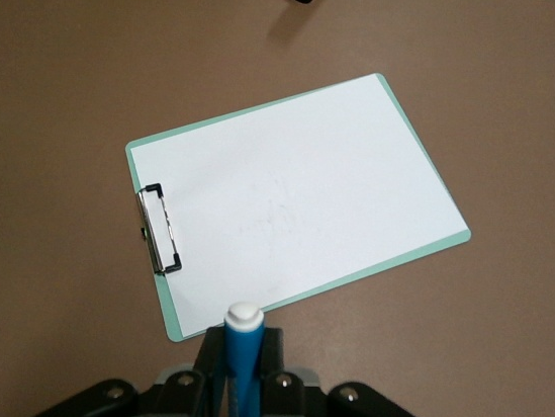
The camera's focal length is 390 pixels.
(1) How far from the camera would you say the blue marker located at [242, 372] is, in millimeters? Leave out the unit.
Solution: 148
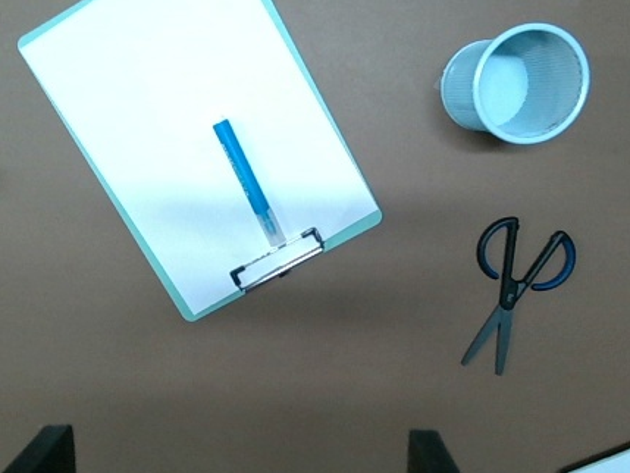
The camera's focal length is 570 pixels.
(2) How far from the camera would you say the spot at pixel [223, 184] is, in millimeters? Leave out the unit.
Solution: 538
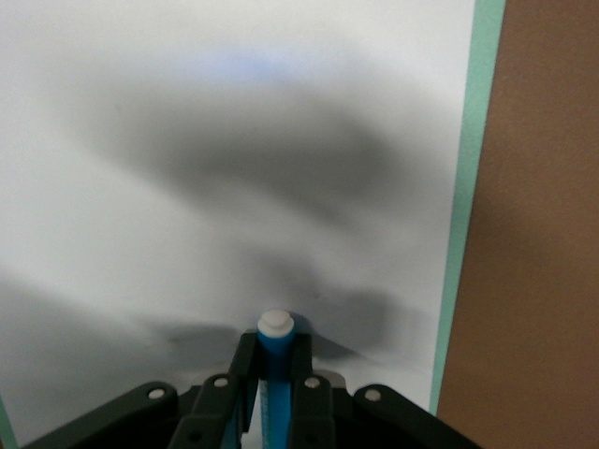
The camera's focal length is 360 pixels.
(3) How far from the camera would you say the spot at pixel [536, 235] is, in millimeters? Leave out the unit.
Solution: 145
